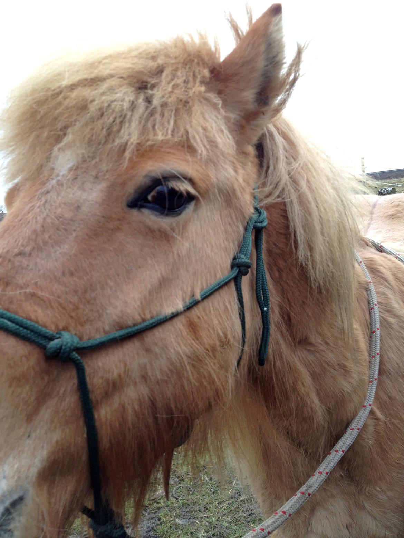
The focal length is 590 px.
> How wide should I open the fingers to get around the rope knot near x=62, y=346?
2.7 centimetres
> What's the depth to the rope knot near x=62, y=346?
43.3 centimetres
